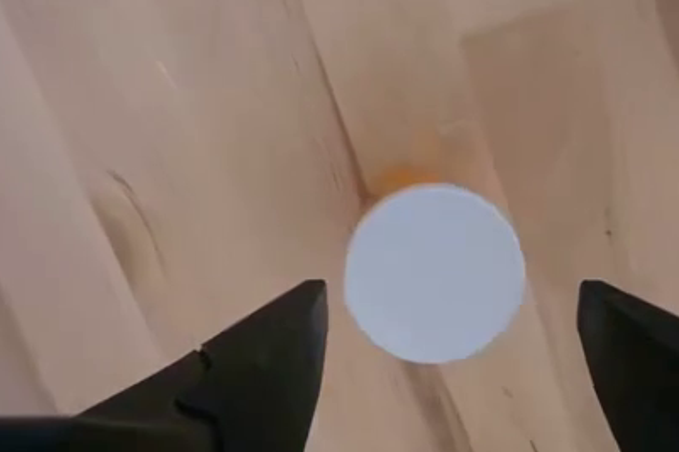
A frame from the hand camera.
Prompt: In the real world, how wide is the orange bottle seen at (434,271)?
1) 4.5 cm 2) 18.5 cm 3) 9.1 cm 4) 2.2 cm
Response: 1

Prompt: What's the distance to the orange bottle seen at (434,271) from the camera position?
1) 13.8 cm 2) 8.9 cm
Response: 1

